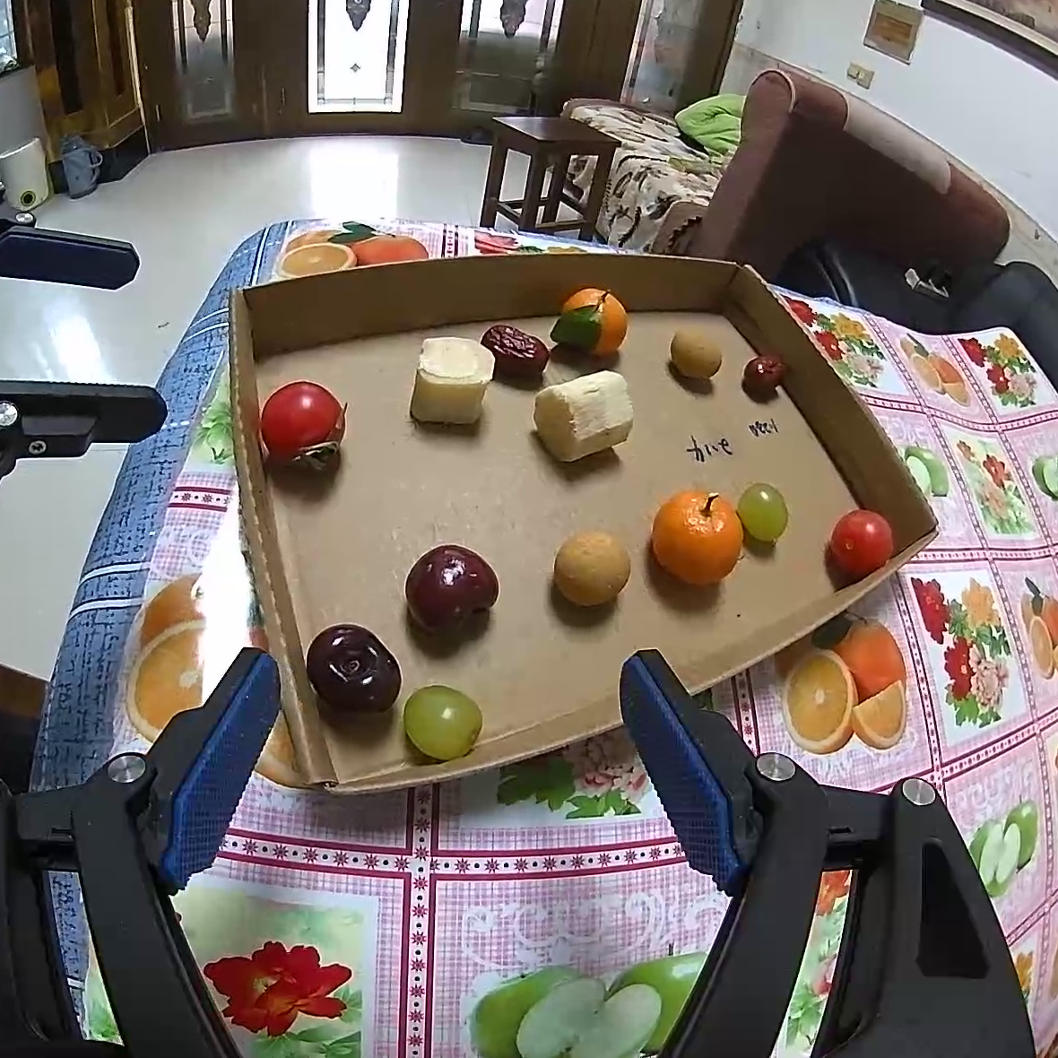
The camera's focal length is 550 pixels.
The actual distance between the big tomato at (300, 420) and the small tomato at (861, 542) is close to 24.7 centimeters.
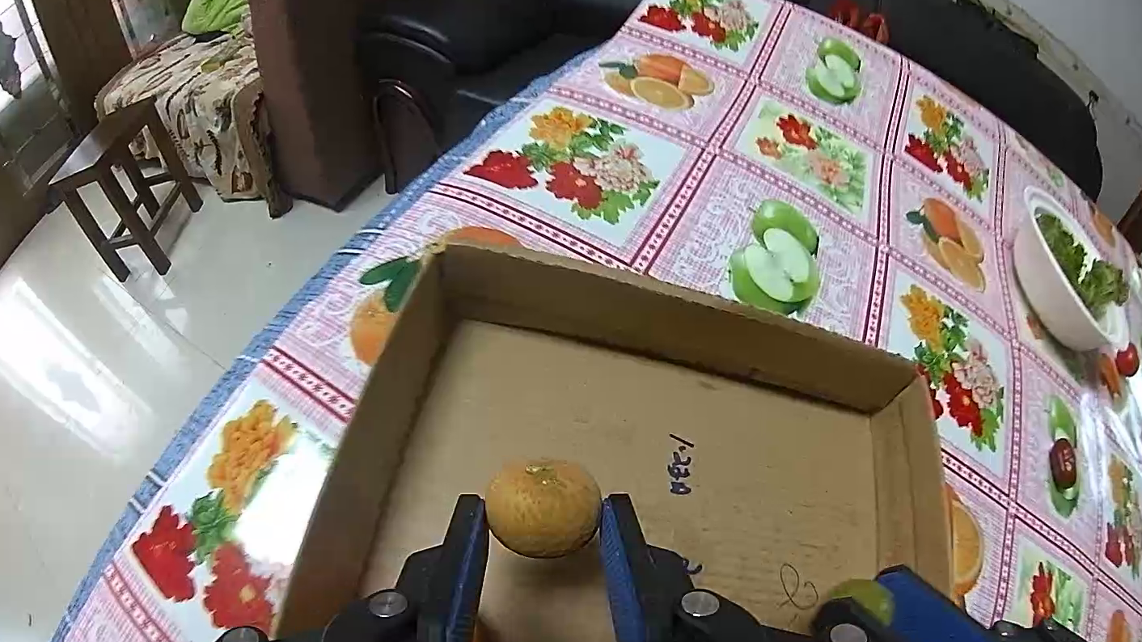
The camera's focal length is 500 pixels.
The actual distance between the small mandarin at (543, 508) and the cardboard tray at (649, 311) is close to 9.3 centimeters.
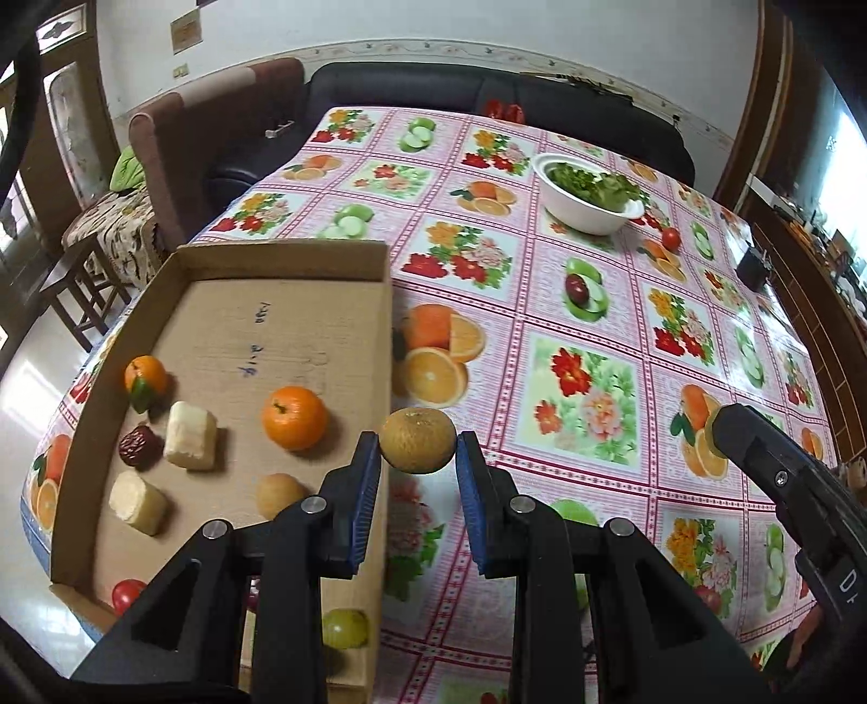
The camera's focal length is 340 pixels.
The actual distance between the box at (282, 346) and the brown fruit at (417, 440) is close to 15.2 centimeters.
